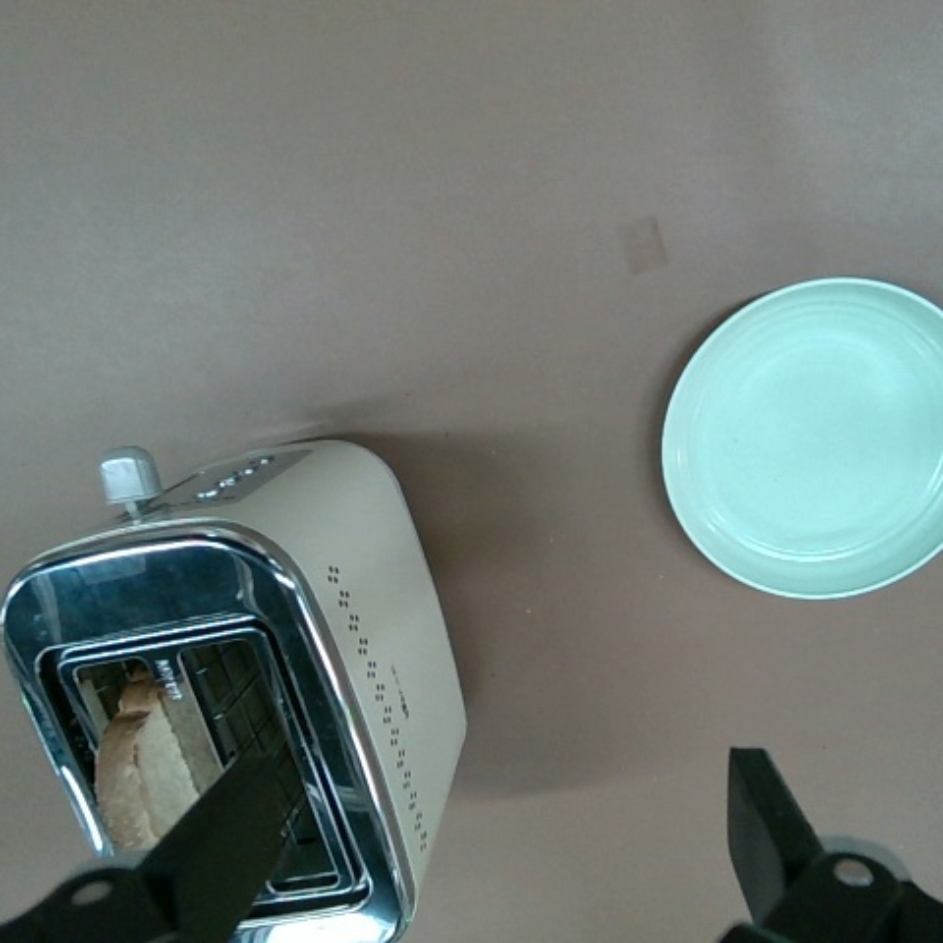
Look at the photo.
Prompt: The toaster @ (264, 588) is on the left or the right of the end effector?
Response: left

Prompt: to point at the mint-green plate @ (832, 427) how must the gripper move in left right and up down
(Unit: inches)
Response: right: 7.1 inches, then up: 2.7 inches

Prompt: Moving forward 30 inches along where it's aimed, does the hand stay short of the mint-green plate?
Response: nope

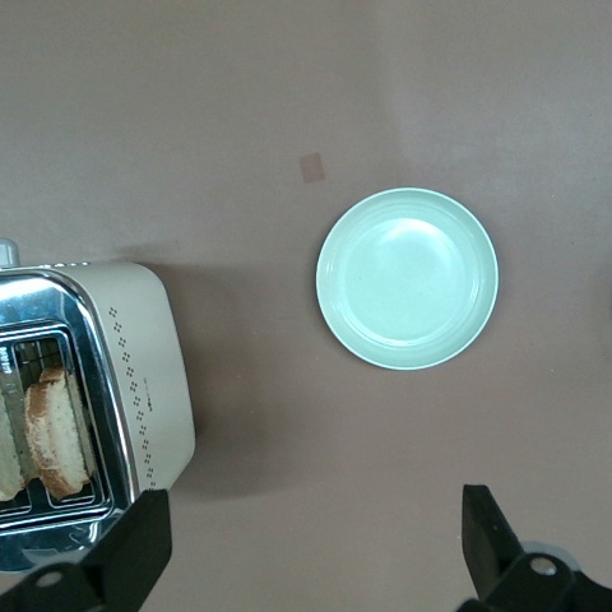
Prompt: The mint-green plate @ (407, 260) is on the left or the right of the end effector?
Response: right

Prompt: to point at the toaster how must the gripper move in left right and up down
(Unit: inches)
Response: left: 7.5 inches, then up: 1.4 inches

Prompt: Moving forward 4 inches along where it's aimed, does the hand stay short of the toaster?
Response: yep

